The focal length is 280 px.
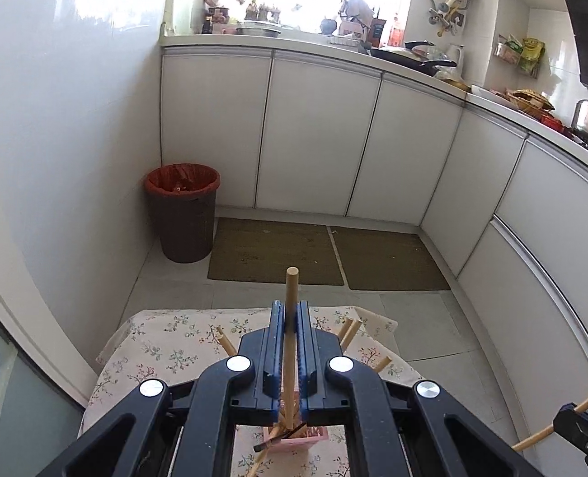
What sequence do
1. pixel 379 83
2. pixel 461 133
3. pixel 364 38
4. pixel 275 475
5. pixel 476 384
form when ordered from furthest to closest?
pixel 364 38 → pixel 461 133 → pixel 379 83 → pixel 476 384 → pixel 275 475

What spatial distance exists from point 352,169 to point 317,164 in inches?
5.90

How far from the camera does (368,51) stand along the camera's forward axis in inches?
43.44

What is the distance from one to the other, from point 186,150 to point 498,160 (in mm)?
1168

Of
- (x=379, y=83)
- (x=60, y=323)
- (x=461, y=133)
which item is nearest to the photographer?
(x=60, y=323)

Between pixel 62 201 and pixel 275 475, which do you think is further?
pixel 62 201

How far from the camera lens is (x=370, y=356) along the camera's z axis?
0.480 meters

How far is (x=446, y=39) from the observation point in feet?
3.776

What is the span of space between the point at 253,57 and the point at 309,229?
768 millimetres

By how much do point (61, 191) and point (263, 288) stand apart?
2.286ft

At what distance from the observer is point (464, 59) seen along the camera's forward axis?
1159mm

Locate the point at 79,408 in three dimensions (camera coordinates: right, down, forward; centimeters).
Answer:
(-35.6, 28.2, 29.2)

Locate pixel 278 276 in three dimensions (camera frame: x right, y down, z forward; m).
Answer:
(-0.057, 0.136, 0.998)

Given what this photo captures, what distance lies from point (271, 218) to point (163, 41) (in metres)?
0.871

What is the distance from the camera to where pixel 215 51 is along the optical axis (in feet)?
2.542

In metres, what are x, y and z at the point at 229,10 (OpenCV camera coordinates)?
(-0.336, -1.210, 1.078)

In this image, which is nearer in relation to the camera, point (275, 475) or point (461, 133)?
point (275, 475)

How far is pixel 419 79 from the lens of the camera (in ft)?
2.817

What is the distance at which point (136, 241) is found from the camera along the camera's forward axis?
84.6 cm

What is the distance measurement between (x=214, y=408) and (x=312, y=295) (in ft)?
2.978

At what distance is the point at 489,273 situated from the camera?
0.810 m

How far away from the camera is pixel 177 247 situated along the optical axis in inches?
36.55
